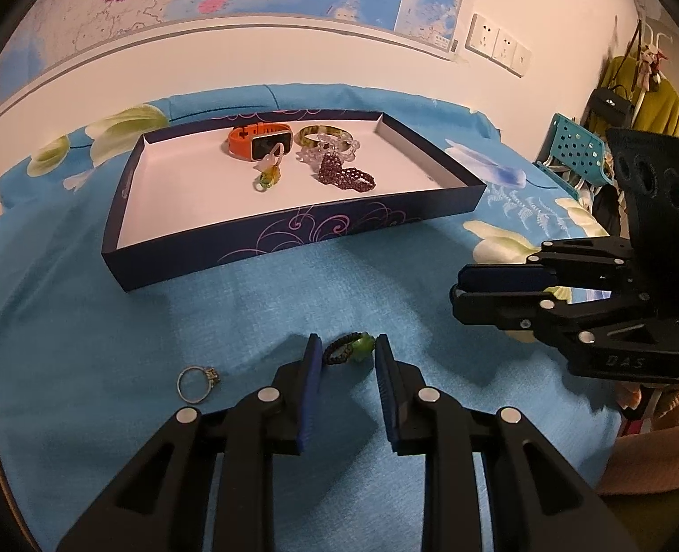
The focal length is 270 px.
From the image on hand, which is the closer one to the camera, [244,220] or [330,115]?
[244,220]

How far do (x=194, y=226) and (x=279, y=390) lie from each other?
13.4cm

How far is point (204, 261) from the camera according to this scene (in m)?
0.142

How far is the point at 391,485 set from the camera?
9.0 centimetres

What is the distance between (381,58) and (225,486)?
1.647ft

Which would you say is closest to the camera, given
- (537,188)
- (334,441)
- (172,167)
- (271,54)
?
(334,441)

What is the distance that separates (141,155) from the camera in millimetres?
193

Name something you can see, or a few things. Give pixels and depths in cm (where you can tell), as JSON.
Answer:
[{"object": "blue floral cloth", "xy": [211, 317], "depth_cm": 12.9}, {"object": "dark beaded green-stone ring", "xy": [350, 347]}]

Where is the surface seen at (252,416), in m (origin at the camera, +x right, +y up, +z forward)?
(-0.025, -0.040, 0.069)

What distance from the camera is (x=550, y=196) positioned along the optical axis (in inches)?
13.28

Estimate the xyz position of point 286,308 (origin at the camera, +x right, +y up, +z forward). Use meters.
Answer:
(-0.028, -0.017, 0.140)

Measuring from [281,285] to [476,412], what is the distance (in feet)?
0.377

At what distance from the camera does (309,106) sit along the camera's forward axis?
33.4 cm

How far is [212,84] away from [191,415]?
38.0cm

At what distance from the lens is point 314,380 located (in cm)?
9.7

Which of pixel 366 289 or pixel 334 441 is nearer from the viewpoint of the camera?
pixel 334 441

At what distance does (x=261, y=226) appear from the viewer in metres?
0.143

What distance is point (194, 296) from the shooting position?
0.135 meters
